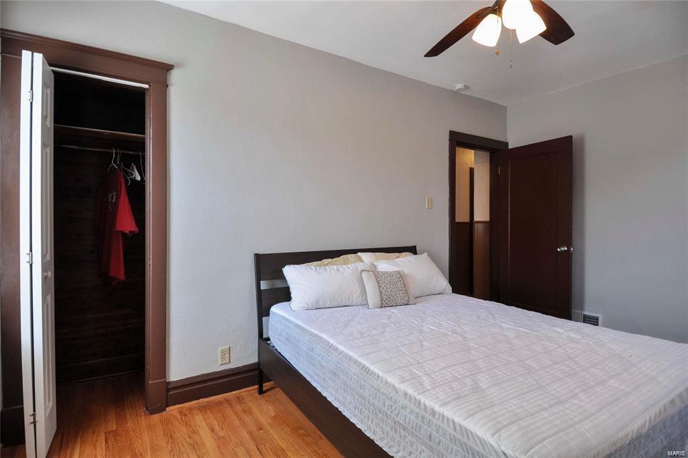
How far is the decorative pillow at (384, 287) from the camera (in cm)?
232.6
